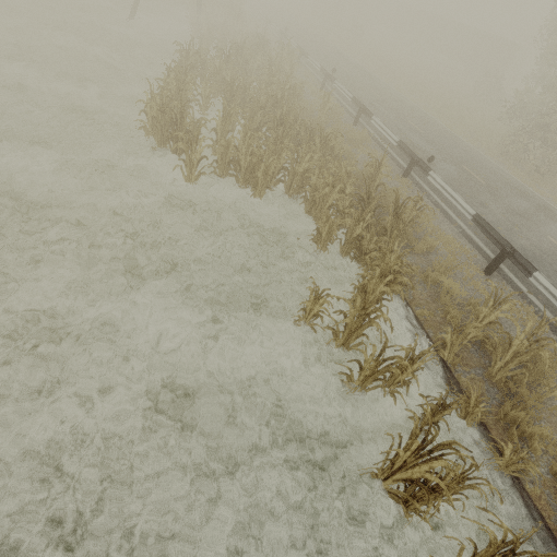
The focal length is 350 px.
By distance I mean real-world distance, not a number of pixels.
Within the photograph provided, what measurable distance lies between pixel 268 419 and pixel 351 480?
4.85ft

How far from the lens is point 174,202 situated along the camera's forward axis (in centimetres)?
891

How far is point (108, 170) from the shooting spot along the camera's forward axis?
9.12 meters

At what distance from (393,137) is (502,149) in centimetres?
1092

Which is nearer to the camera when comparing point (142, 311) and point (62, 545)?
point (62, 545)

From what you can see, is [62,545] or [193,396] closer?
[62,545]

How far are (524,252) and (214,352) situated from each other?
32.7ft

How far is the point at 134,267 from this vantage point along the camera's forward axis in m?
7.06

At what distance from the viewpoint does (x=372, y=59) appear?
3365 cm

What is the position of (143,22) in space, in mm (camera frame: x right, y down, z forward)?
(-8378, -15991, 21215)

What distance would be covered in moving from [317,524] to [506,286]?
7623 millimetres

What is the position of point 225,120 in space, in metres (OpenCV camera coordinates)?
(-1.53, -4.62, 10.01)

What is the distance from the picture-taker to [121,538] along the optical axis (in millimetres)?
4145

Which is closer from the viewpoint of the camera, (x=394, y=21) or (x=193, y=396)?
(x=193, y=396)

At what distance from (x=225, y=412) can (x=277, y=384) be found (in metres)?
1.02

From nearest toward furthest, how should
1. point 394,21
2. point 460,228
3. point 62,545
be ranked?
point 62,545 → point 460,228 → point 394,21

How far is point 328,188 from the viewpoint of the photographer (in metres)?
8.44

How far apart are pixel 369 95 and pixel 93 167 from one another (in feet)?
58.1

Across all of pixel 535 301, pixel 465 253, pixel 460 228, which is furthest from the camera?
pixel 460 228

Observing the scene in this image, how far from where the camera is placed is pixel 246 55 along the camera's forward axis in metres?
15.9

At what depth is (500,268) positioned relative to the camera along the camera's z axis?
9.67m

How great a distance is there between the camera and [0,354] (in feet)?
17.1
